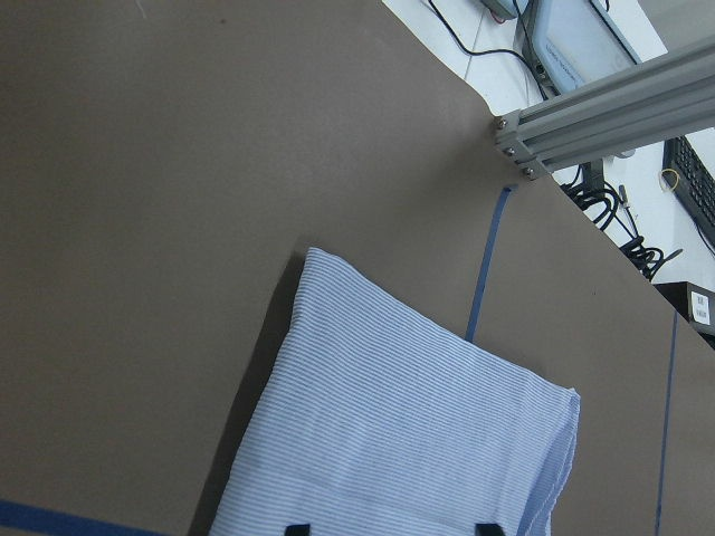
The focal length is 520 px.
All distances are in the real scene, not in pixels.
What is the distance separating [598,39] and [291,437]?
83.2 cm

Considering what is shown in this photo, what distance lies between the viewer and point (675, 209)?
41.39 inches

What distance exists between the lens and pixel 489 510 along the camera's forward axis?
412 mm

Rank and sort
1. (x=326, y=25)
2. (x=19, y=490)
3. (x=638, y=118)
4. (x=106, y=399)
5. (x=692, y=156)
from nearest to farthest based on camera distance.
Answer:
(x=19, y=490)
(x=106, y=399)
(x=326, y=25)
(x=638, y=118)
(x=692, y=156)

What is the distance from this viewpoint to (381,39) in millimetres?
404

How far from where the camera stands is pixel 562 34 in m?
0.763

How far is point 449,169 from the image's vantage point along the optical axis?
439mm

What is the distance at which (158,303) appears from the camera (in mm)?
271

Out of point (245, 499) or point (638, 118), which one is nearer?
point (245, 499)

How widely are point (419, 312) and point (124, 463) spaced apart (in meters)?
0.224

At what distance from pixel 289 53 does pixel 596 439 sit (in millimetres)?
479

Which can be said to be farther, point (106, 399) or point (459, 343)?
point (459, 343)

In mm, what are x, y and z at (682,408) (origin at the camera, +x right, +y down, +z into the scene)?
(437, 185, 699)

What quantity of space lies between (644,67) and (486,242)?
6.99 inches

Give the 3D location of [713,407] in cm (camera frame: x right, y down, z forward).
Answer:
(53.3, 20.4, 77.6)

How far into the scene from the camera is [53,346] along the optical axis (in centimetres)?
23.9

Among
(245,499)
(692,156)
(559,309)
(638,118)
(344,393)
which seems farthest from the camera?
(692,156)

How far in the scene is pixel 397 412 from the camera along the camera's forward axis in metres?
0.364

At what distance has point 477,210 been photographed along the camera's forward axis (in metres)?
0.457

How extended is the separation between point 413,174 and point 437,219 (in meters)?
0.041

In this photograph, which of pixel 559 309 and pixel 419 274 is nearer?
pixel 419 274

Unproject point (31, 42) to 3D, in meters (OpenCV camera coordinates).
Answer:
(-0.156, -0.109, 0.247)

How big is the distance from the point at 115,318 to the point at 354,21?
0.898 feet
